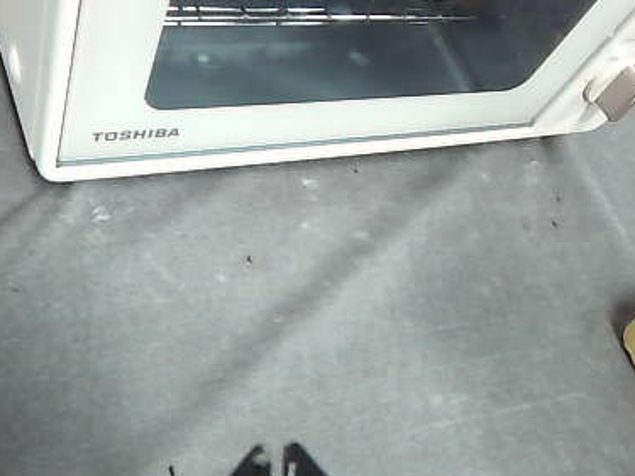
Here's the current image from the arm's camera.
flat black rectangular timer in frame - False
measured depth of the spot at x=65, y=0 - 26.8 centimetres
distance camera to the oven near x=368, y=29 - 49.3 centimetres
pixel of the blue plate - Can't see any blue plate
